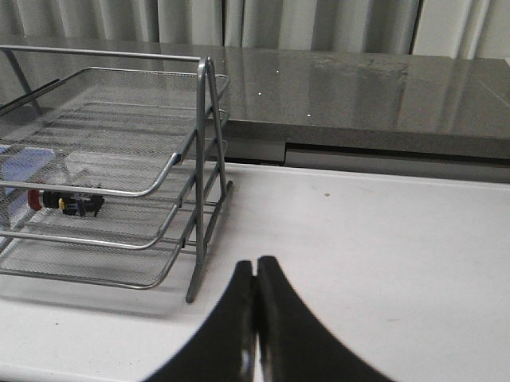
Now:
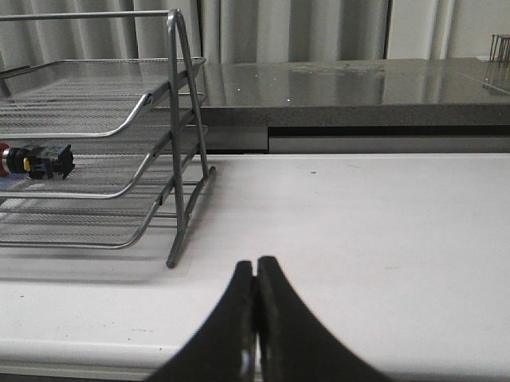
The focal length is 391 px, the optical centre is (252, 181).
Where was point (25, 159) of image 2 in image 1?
[61, 200]
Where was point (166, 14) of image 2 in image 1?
[197, 61]
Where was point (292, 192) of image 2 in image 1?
[305, 219]
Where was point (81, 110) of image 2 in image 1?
[110, 142]
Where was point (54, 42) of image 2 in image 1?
[74, 14]
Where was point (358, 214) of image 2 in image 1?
[367, 251]
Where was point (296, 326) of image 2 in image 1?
on the gripper
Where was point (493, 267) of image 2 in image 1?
[487, 326]
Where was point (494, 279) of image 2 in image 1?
[486, 341]
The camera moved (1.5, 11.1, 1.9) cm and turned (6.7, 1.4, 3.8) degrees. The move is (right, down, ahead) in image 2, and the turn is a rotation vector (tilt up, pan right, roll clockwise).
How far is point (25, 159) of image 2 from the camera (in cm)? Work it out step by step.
In image 1: (61, 200)
Lens distortion: small
Without the rotation = (61, 200) rotated by (-6.7, -1.4, -3.8) degrees = (49, 260)
Parallax in y = 260 - 159 = 101 px
Pixels from centre = 260 - 181 = 79 px
Depth = (focal length · move down - pixels from centre · move ahead) / parallax = (391 · 11.1 - 79 · 1.9) / 101 = (4340.1 - 150.1) / 101 = 4190 / 101 = 41.5 cm
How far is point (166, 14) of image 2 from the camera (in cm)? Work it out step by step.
In image 1: (197, 61)
Lens distortion: small
Without the rotation = (197, 61) rotated by (-6.7, -1.4, -3.8) degrees = (183, 113)
Parallax in y = 113 - 14 = 99 px
Pixels from centre = 113 - 181 = -68 px
Depth = (focal length · move down - pixels from centre · move ahead) / parallax = (391 · 11.1 - (-68) · 1.9) / 99 = (4340.1 - (-129.2)) / 99 = 4469.3 / 99 = 45.1 cm
